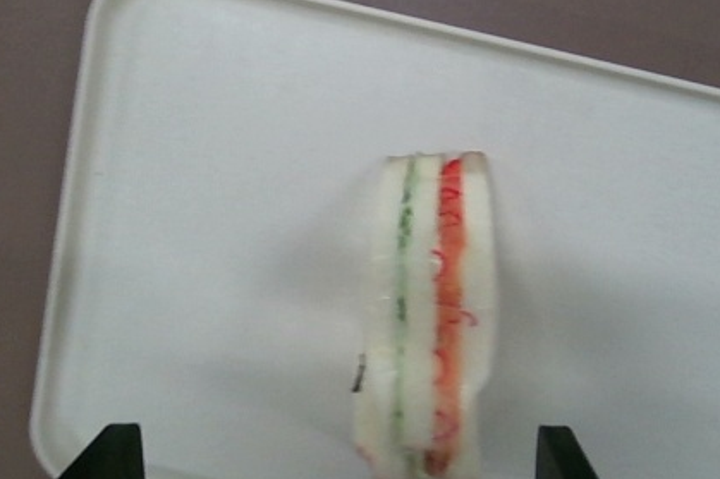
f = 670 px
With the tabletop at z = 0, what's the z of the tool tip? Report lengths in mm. The tool tip's height over the tabletop is 164mm.
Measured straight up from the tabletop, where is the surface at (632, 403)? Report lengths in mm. The surface at (632, 403) is 0mm above the tabletop.
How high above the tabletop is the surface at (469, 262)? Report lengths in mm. The surface at (469, 262) is 61mm above the tabletop.
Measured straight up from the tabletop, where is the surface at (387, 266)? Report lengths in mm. Relative to the tabletop, the height of the surface at (387, 266) is 61mm.
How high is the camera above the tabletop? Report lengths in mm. The camera is 316mm above the tabletop.
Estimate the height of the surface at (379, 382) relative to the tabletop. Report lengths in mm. The surface at (379, 382) is 80mm above the tabletop.
